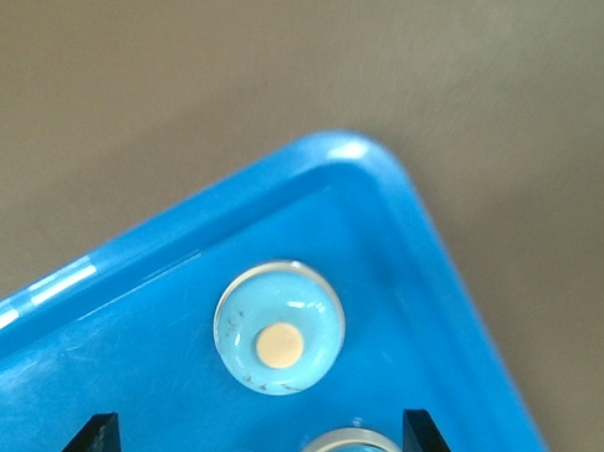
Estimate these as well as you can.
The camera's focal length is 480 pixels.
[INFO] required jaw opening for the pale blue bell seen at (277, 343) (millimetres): 60
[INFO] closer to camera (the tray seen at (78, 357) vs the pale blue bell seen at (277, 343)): pale blue bell
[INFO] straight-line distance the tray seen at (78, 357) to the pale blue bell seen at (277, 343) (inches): 4
